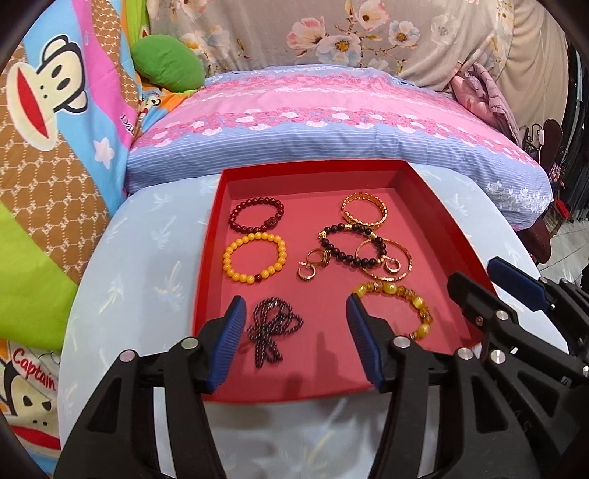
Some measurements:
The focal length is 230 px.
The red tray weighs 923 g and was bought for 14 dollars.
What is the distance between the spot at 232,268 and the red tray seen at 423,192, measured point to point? 231 mm
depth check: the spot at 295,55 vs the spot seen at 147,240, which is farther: The spot at 295,55
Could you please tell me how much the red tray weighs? 923 g
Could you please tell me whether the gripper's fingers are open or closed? Open
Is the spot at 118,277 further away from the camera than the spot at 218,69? No
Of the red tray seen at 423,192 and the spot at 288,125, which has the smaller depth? The red tray seen at 423,192
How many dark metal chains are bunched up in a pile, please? There is one bunched-up dark chain.
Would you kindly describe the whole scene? A red tray holding several beaded bracelets, gold-coloured jewellery and a dark chain sits on a pale patterned surface, with black gripper fingers in the foreground. Behind it is a bed with a pink and blue floral cover, and a colourful cartoon-print fabric hangs on the left.
